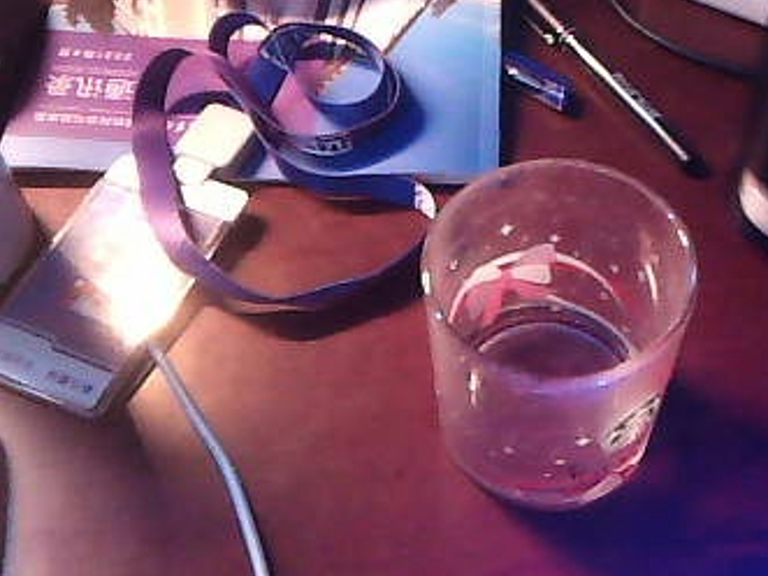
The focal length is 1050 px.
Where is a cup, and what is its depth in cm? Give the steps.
Pixel: (555, 263)
Opposite edges: (559, 159), (559, 507)
Size in pixels = 507 - 159 = 348 px
Physical size ≈ 11.2 cm
Depth = focal length × physical size / size in pixels = 1050 × 11.2 / 348 = 33.8 cm
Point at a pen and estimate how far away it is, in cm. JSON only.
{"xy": [551, 26], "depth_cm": 48.1}
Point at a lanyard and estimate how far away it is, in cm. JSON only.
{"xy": [302, 49], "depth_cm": 46.1}
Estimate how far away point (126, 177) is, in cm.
42.5
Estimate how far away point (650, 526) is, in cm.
34.4
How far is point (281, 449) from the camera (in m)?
0.361
